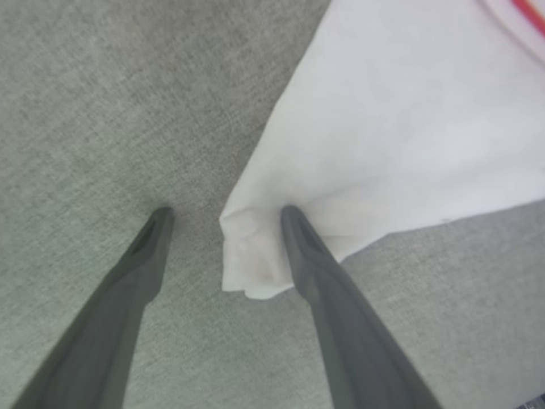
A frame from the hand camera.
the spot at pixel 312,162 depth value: 0.091m.
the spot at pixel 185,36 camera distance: 0.074m.
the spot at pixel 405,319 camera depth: 0.123m.
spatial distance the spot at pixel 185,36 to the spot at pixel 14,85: 0.055m.
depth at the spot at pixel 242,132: 0.086m.
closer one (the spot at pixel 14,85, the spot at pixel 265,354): The spot at pixel 14,85.
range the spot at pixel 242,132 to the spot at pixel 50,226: 0.074m.
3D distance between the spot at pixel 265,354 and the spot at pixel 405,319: 0.060m.
